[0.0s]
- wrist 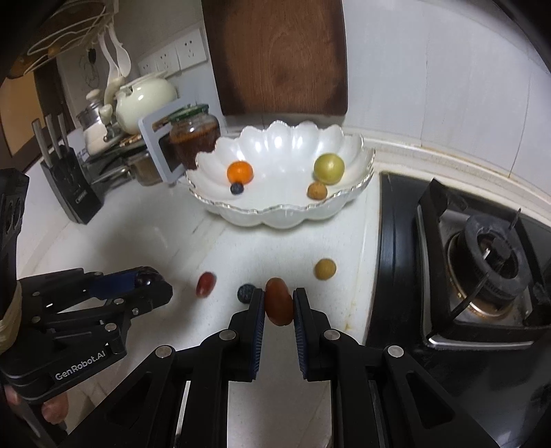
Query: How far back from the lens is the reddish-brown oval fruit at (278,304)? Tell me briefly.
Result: Around 11.5 centimeters.
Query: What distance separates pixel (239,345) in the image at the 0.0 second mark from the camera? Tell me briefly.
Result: It's 7.3 centimeters away.
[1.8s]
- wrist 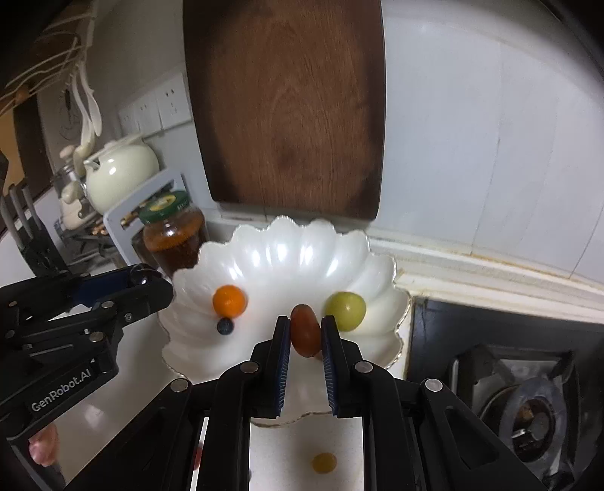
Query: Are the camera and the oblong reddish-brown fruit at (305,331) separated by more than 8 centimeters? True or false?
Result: true
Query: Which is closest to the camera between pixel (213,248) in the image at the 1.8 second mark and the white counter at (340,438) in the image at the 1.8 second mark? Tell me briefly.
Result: The white counter at (340,438) in the image at the 1.8 second mark is closest.
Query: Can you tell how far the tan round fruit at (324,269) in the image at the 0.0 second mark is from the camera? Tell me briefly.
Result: 21.1 centimeters, roughly.
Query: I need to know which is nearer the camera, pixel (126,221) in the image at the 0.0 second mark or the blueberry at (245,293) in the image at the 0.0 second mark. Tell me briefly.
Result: That would be the blueberry at (245,293) in the image at the 0.0 second mark.
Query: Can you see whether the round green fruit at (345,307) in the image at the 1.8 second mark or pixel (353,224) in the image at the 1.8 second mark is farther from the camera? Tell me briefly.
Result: Pixel (353,224) in the image at the 1.8 second mark, I'd say.
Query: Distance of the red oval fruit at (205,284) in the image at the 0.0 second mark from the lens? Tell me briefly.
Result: Depth: 22.0 centimeters.
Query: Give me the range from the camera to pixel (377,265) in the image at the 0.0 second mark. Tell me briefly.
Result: Roughly 22.2 centimeters.
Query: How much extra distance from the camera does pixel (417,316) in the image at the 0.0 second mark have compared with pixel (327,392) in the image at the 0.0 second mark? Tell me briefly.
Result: Depth difference is 2.6 centimeters.
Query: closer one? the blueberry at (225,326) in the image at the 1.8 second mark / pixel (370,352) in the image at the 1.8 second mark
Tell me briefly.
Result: Pixel (370,352) in the image at the 1.8 second mark is closer to the camera.
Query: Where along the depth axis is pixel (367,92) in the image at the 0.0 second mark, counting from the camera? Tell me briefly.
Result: 29.7 centimeters, roughly.
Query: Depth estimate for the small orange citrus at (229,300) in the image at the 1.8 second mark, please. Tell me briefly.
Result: About 27.8 centimeters.
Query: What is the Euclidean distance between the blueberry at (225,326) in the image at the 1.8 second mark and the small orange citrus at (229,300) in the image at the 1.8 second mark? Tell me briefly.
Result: Just about 3.2 centimeters.
